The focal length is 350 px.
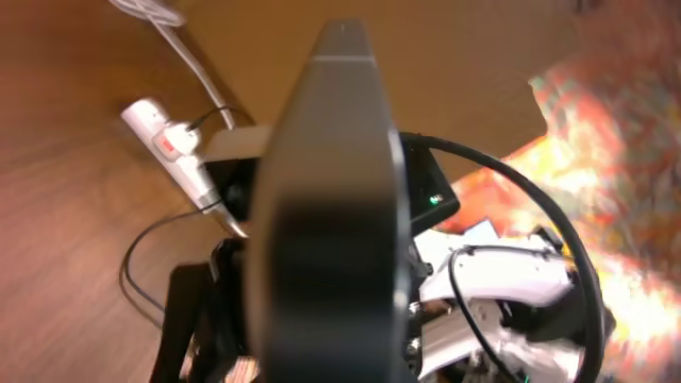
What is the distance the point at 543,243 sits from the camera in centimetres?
37.4

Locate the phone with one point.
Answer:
[331,214]

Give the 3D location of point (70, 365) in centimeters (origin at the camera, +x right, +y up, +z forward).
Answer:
(-24.6, -15.7, 31.1)

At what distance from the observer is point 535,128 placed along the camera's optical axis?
886 millimetres

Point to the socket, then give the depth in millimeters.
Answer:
[165,132], 512 millimeters

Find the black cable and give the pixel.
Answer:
(127, 264)

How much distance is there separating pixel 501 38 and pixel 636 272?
9.572ft

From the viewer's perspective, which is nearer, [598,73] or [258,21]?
[258,21]

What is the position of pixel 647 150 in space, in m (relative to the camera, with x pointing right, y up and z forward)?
(2.172, 0.300, 2.421)

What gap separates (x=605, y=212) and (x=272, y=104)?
2766 millimetres

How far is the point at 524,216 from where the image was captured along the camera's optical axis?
8.823 ft

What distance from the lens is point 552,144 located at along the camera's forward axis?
2451 mm

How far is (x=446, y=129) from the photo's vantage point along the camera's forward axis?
2.920ft

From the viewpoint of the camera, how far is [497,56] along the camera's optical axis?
821mm

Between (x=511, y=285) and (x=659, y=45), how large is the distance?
2.854 meters

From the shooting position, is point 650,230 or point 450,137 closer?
point 450,137

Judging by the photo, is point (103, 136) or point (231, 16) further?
point (231, 16)

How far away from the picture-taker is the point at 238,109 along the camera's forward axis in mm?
888

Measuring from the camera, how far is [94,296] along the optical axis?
35.8 cm

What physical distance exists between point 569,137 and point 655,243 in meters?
1.135
